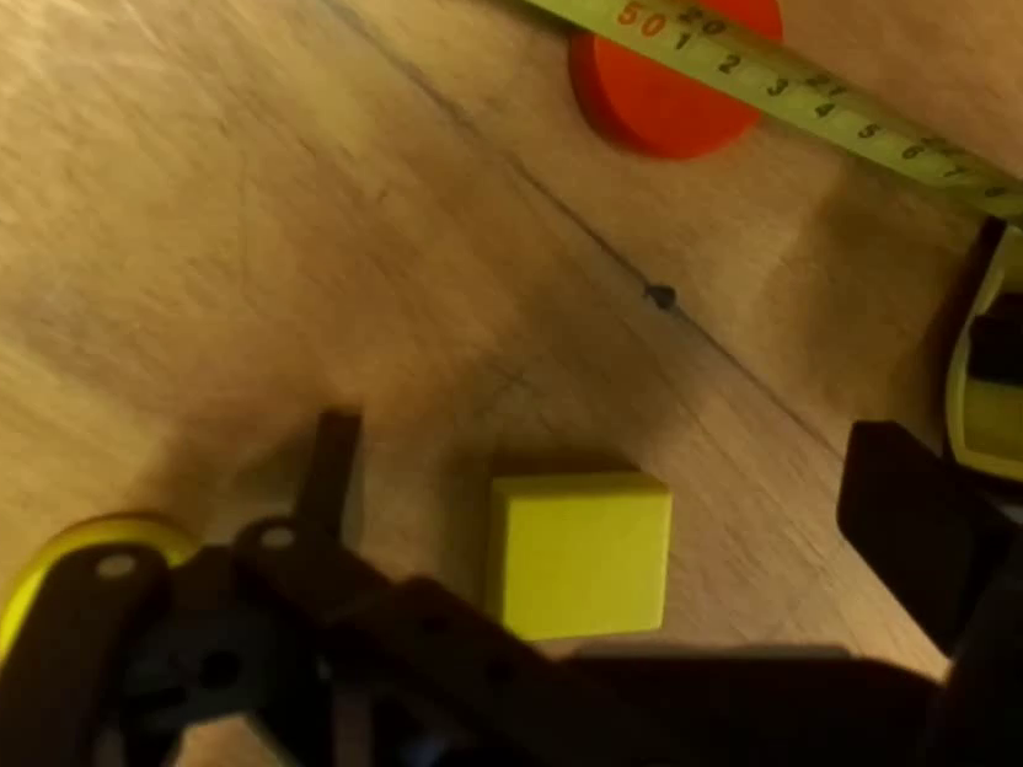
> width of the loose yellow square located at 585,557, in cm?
Probably around 3 centimeters.
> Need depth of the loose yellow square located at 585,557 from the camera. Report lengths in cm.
16 centimeters from the camera.
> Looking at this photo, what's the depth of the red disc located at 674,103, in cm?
About 15 centimeters.
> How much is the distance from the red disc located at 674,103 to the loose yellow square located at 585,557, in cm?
They're about 8 centimeters apart.
